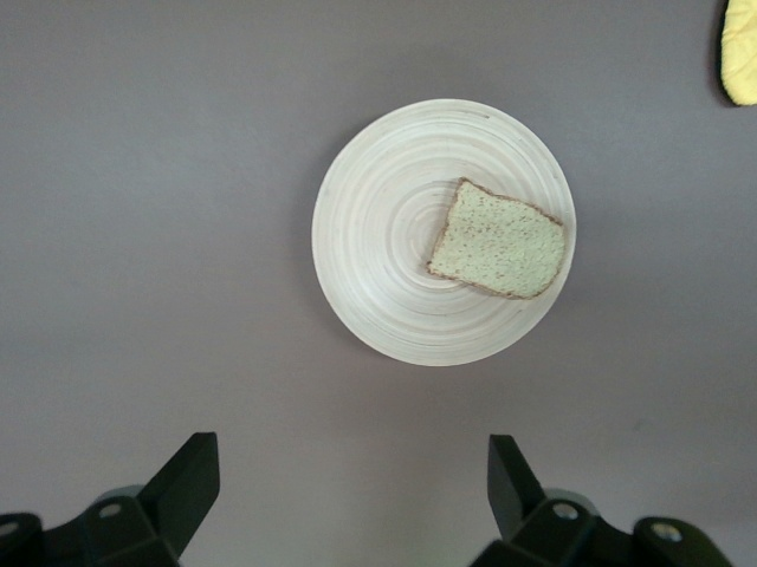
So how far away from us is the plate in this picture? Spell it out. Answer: fifty-four centimetres
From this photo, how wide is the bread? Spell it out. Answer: fourteen centimetres
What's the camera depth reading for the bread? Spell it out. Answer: fifty-three centimetres
